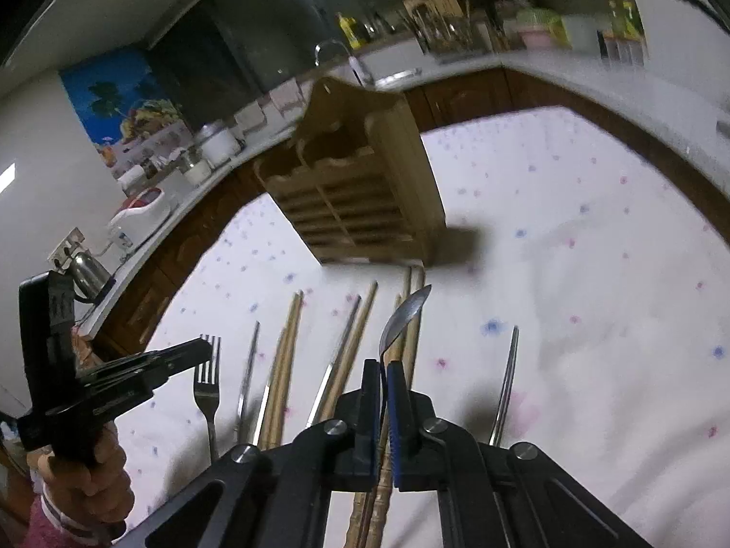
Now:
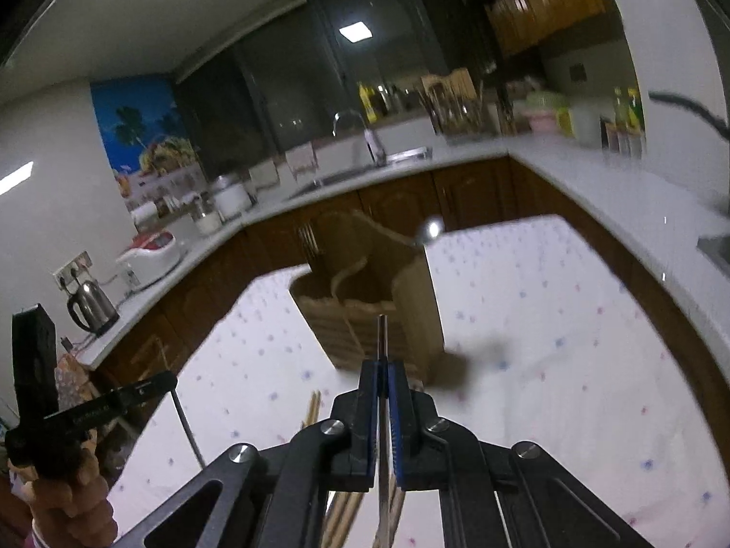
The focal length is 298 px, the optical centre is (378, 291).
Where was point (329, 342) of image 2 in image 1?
[307, 229]
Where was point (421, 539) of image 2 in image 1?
hidden
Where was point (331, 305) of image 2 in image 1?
[301, 174]
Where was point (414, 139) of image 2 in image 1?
[402, 62]
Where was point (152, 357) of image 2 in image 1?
[151, 314]
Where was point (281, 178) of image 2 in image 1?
[268, 117]
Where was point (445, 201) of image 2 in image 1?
[440, 115]
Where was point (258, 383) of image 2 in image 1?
[239, 298]
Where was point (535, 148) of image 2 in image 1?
[530, 58]
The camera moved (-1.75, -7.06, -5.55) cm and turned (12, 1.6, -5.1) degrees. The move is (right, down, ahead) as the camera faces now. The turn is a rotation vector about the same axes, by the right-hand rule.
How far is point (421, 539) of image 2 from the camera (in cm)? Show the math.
Match in image 1: hidden, so can't triangulate
Depth by eye ≈ 17.6 cm
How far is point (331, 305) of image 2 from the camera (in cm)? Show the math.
Match in image 1: (301, 174)
Lens distortion: too large to triangulate
Depth by eye ≈ 30.3 cm
